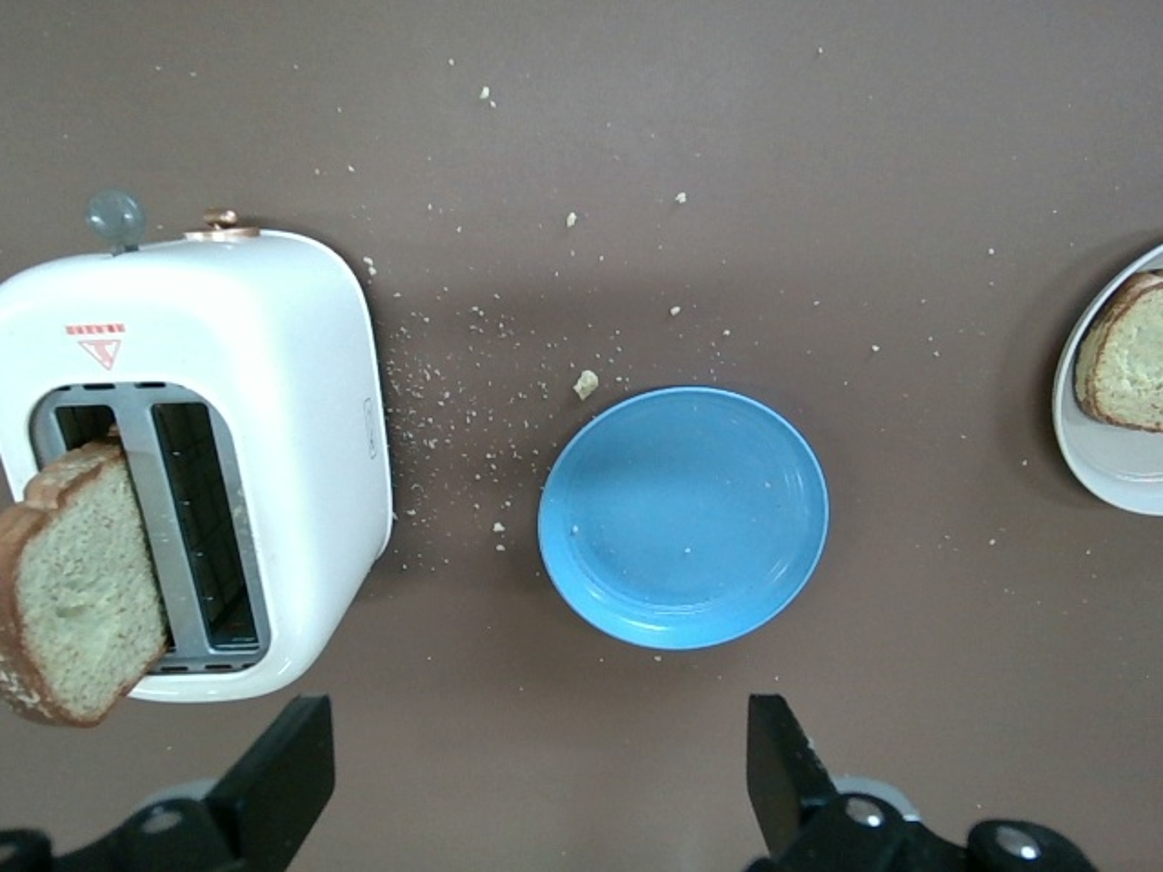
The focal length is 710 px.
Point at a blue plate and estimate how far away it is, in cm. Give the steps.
Pixel: (684, 516)
Edges: (540, 517), (827, 517)
Apparent size = 827 - 540 = 287 px
True size ≈ 19.6 cm
Distance = focal length · true size / apparent size = 710 · 19.6 / 287 = 48.5 cm
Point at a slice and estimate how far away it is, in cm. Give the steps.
Pixel: (82, 622)
Edges: (83, 445), (83, 725)
Apparent size = 725 - 445 = 280 px
True size ≈ 11.9 cm
Distance = focal length · true size / apparent size = 710 · 11.9 / 280 = 30.2 cm
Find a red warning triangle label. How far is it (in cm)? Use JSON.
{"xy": [102, 349], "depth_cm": 29.1}
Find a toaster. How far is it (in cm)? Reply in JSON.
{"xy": [215, 346], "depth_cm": 29.4}
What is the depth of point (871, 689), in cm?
55.9
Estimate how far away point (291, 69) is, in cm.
39.9
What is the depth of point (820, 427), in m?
0.48
